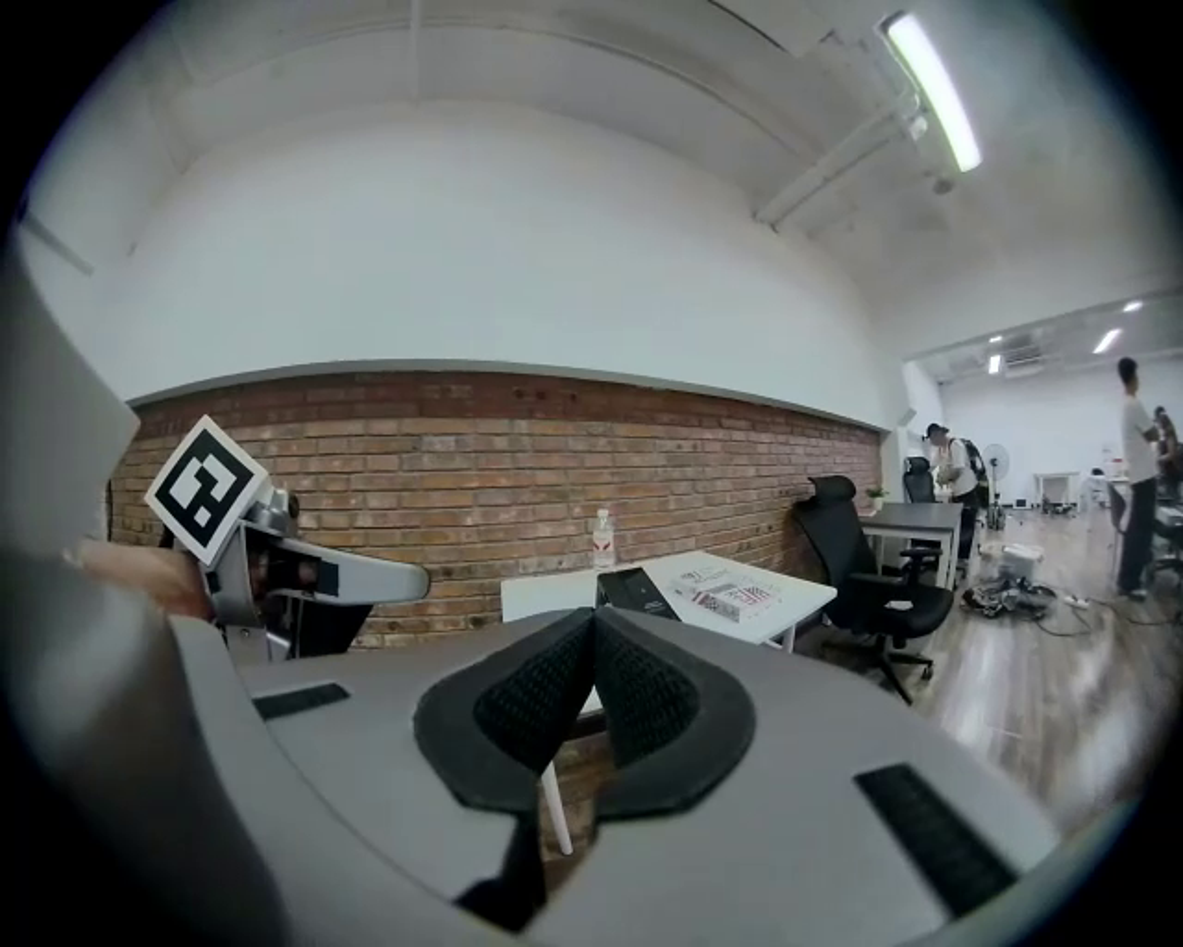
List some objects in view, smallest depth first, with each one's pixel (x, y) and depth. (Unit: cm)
white desk: [524, 596], 75.3 cm
clear plastic bottle: [603, 533], 84.2 cm

